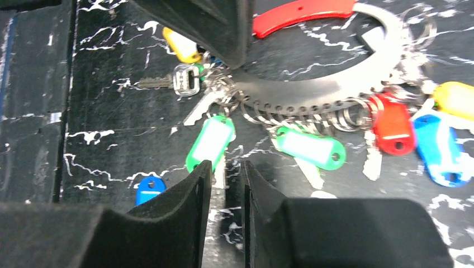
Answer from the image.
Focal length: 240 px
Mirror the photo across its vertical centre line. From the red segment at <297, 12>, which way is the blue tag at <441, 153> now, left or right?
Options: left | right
left
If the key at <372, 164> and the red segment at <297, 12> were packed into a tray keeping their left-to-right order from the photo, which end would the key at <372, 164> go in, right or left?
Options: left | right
right
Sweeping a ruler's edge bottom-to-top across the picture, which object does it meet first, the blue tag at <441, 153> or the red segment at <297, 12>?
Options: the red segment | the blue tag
the blue tag
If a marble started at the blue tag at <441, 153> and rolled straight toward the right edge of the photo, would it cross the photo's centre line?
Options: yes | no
no
